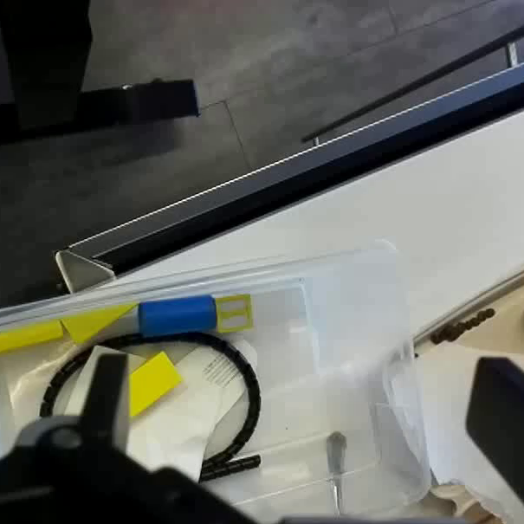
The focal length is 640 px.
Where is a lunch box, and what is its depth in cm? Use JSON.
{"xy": [344, 382], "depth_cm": 58.4}
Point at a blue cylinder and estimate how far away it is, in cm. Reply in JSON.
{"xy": [178, 316], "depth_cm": 51.8}
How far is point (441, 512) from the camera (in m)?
0.606
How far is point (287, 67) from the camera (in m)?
1.467
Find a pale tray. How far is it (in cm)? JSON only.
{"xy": [513, 299], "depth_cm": 60.3}
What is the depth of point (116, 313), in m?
0.501
